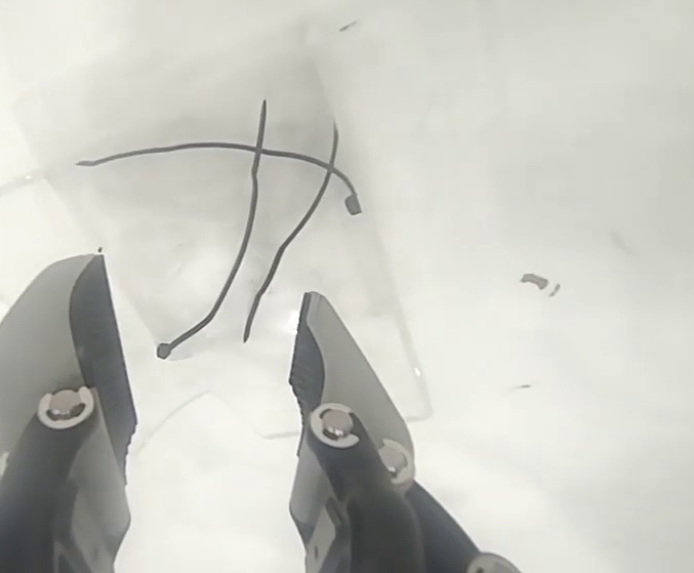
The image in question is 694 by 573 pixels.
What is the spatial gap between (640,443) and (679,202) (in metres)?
0.10

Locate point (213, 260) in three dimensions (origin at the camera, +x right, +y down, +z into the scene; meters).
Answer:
(-0.042, -0.009, 0.156)

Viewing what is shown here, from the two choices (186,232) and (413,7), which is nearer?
(413,7)

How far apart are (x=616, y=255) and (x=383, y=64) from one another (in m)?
0.09

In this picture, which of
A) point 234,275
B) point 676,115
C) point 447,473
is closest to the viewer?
point 676,115

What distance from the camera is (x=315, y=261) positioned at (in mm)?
157

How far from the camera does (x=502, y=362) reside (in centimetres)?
18.2

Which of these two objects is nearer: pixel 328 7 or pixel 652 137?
pixel 328 7

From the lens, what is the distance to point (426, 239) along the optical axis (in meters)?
0.15

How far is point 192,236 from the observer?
0.494 feet

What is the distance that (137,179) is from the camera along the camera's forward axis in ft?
0.46

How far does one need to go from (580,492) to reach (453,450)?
58 mm

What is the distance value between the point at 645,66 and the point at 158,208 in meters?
0.13

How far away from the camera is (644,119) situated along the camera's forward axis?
138 millimetres

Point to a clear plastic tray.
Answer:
[374,345]

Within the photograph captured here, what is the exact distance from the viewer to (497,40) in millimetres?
125

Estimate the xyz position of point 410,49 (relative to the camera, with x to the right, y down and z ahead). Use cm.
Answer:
(1.5, -5.6, 12.5)

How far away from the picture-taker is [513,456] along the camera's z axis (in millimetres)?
211
